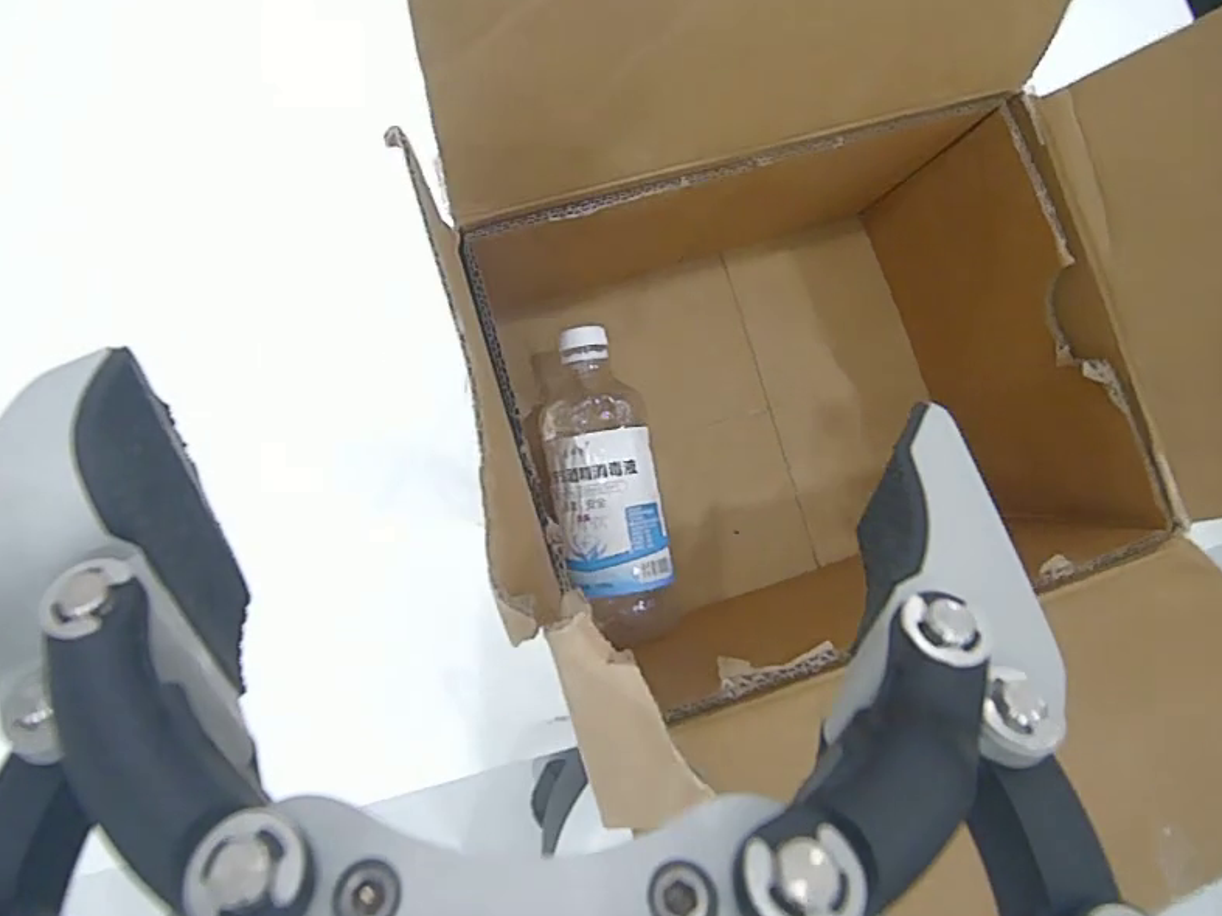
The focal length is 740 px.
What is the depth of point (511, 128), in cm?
30.2
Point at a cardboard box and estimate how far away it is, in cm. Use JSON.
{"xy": [755, 137], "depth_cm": 35.1}
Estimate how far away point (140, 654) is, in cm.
7.8
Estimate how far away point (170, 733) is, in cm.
7.2
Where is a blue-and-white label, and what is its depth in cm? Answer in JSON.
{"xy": [603, 472], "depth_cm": 41.7}
